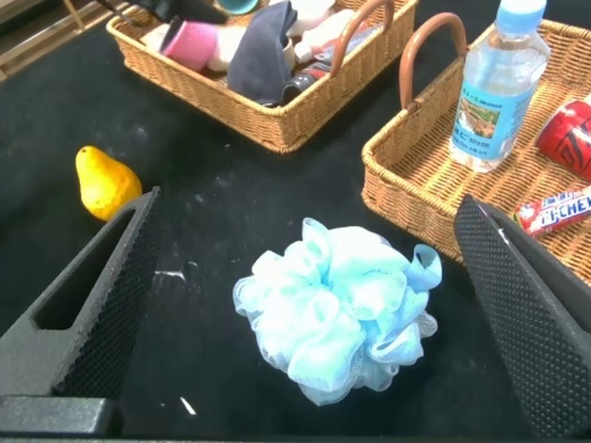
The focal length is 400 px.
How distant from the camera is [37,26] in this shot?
7.099 ft

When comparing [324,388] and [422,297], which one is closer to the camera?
[324,388]

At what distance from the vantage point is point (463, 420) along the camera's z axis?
313 mm

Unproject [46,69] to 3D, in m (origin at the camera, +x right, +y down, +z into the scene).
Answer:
(-0.452, -0.276, 0.705)

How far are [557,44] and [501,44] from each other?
21.7 centimetres

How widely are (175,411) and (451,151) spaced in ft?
1.29

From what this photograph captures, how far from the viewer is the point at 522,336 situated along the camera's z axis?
94mm

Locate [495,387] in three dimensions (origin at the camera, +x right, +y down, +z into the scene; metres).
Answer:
(0.160, 0.133, 0.323)

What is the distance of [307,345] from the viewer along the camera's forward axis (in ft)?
0.91

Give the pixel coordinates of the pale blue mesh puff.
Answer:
(339, 308)

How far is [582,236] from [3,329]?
0.60 m

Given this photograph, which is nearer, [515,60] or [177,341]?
[515,60]

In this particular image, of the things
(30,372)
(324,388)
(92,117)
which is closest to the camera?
(30,372)

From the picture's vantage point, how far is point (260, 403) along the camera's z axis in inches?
13.36

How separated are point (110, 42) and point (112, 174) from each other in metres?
0.42

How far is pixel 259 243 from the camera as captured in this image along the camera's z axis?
435mm

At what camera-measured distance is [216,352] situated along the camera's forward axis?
370 millimetres

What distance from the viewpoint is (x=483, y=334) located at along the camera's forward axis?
0.35m
